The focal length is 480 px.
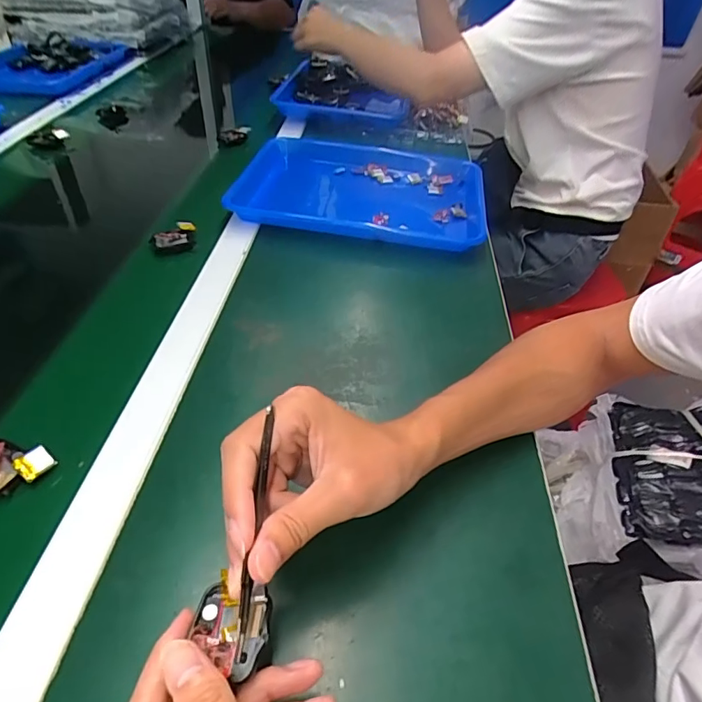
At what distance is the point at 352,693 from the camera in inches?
10.32

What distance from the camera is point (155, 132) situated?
4.655ft

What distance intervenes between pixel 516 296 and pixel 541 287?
0.168 feet

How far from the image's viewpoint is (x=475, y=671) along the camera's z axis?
0.27 m

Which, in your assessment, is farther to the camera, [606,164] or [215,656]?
[606,164]

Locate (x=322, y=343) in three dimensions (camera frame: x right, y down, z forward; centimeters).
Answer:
(-2.8, -0.7, 46.7)

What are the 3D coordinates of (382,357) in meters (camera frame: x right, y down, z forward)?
(0.030, 0.006, 0.456)

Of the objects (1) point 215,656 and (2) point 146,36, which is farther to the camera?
(2) point 146,36

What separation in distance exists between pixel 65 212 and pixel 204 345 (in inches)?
81.25

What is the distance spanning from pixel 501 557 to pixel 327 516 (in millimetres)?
144

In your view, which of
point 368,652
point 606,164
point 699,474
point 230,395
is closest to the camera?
point 368,652

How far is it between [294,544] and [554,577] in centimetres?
18.2

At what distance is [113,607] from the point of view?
0.28m

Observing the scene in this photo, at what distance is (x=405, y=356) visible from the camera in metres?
0.46

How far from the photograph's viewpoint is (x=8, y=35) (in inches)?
49.30

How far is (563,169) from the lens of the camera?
0.85 metres

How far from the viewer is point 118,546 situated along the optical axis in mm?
309

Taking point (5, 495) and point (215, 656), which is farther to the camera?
point (5, 495)

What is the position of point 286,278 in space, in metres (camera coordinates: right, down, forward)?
(-0.074, -0.082, 0.545)

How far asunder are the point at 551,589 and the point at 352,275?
0.37 metres

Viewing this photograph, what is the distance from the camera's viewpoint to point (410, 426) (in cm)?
30.8

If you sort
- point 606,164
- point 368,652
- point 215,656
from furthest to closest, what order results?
point 606,164, point 368,652, point 215,656

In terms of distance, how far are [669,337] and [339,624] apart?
291mm
